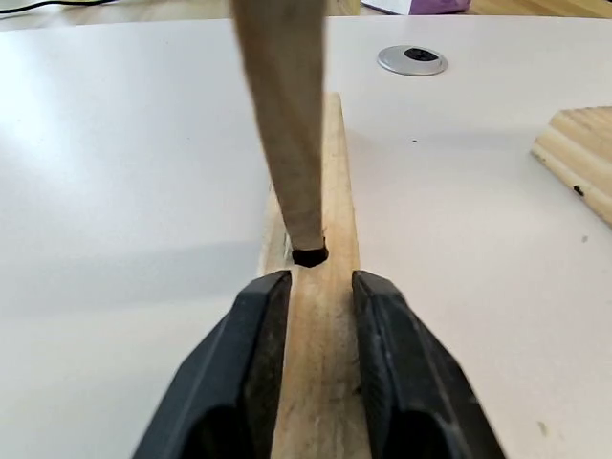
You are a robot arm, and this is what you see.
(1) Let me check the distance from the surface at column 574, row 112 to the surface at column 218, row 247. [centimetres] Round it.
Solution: 20 centimetres.
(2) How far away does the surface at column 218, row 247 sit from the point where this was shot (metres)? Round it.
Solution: 0.13 metres.
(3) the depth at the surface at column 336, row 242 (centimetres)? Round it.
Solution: 11 centimetres.
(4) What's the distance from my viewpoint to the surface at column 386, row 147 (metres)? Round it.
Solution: 0.18 metres.
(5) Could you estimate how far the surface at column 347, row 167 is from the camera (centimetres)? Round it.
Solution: 14 centimetres.
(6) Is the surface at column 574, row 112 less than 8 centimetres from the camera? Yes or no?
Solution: No.
